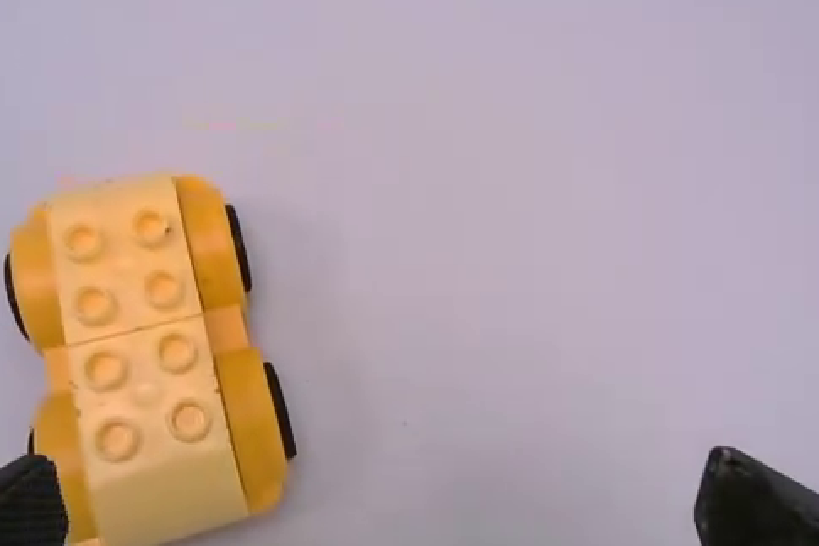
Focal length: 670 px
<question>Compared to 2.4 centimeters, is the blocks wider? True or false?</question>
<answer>true</answer>
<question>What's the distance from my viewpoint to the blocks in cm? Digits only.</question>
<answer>15.8</answer>
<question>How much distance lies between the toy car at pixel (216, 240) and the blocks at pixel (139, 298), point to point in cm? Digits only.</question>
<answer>2.5</answer>
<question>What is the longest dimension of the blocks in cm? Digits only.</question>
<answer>8.9</answer>
